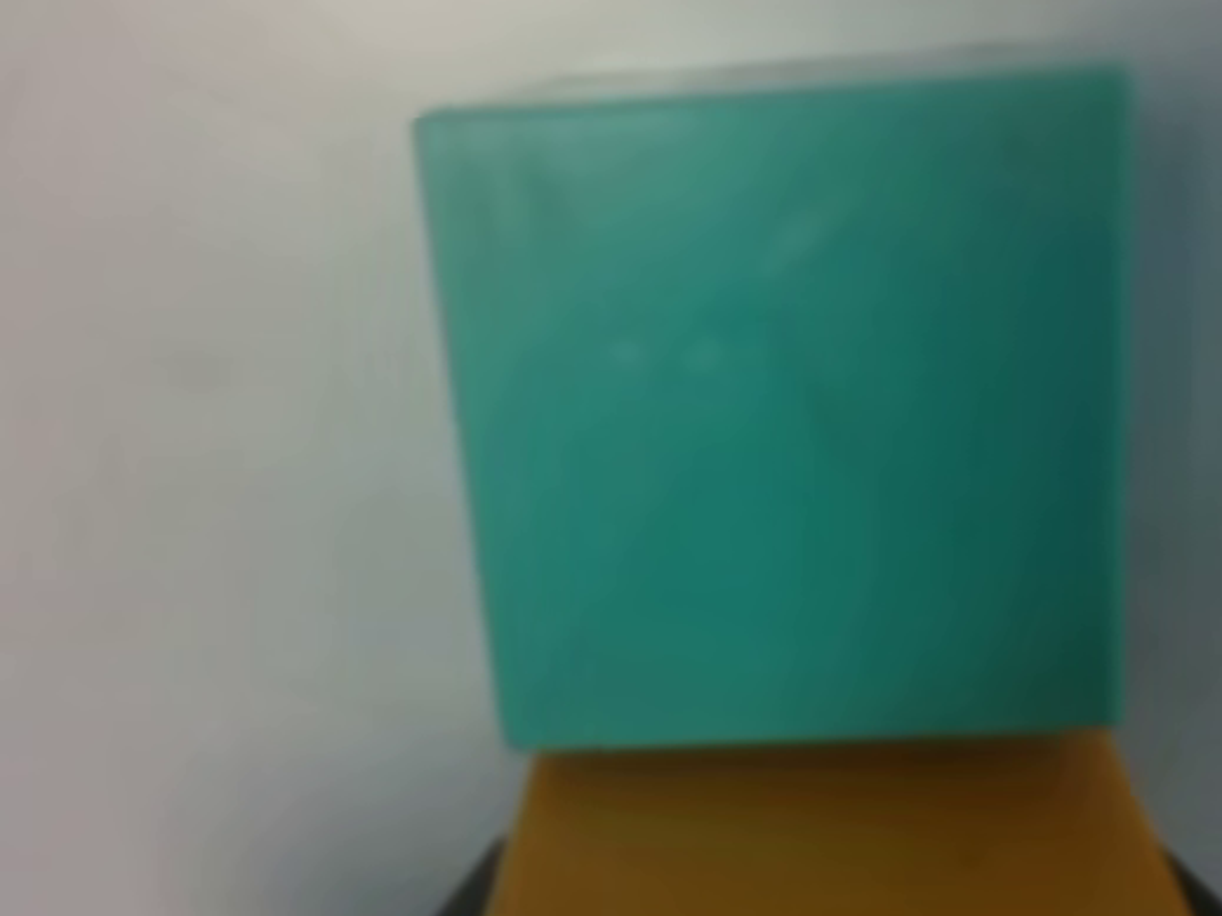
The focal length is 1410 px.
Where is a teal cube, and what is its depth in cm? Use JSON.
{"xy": [787, 337], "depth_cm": 8.9}
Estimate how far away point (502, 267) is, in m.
0.09
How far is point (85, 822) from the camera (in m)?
0.14
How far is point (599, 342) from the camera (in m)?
0.09
